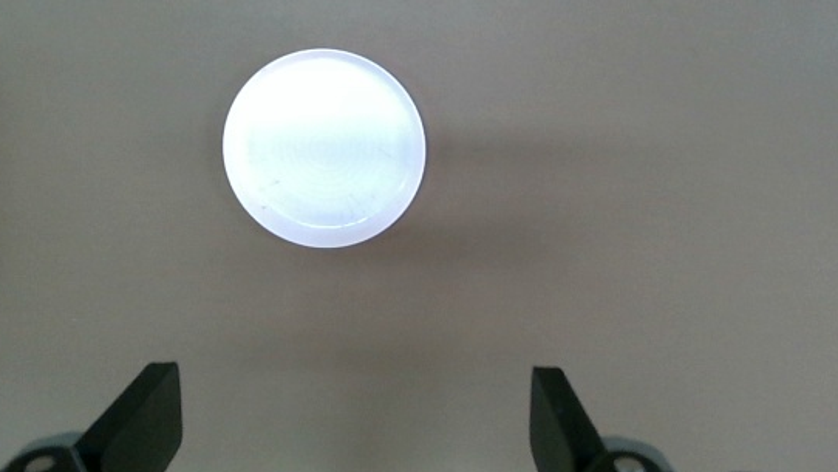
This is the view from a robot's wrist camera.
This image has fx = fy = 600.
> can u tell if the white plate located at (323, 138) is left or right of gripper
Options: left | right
left
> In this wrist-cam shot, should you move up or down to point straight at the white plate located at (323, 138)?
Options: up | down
up
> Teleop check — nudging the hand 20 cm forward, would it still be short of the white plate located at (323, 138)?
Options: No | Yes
Yes
